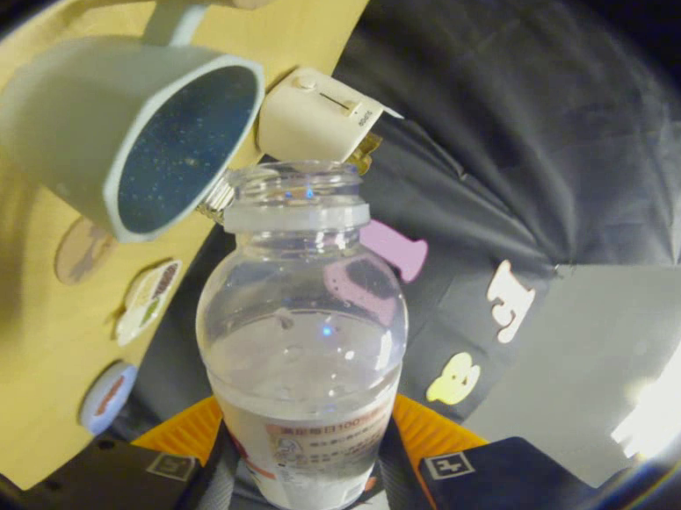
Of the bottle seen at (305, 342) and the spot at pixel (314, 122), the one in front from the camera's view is the bottle seen at (305, 342).
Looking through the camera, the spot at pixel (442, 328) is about 975 mm away.
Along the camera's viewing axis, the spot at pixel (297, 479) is 76 mm out.
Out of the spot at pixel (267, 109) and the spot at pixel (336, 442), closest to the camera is the spot at pixel (336, 442).
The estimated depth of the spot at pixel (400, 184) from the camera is 926 mm.
